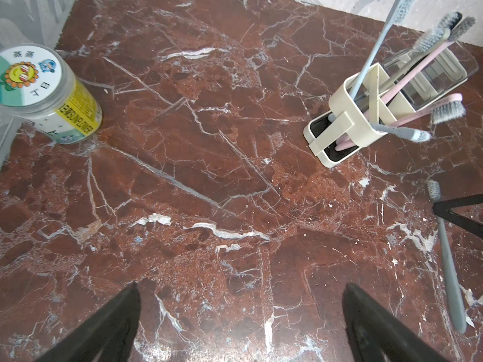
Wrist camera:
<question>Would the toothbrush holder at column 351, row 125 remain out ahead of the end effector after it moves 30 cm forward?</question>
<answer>no</answer>
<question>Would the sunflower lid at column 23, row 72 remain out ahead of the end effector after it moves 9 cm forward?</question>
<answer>yes</answer>
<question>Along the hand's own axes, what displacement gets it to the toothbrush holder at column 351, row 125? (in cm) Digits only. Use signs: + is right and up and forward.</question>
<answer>14.1, 3.0, 19.6</answer>
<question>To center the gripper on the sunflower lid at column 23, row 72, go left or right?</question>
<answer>left</answer>
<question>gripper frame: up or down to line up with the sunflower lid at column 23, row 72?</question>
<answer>up</answer>
